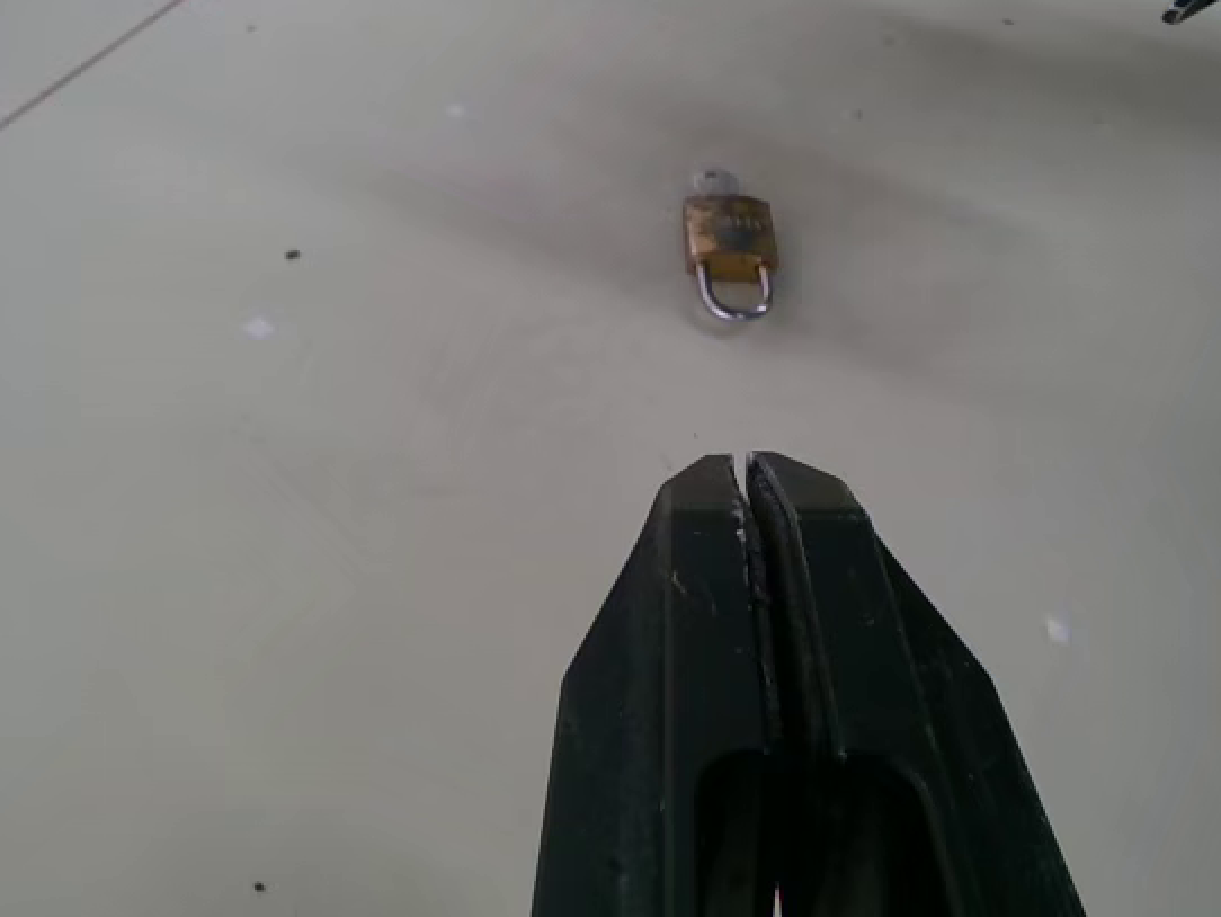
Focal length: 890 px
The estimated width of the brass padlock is 2 cm.
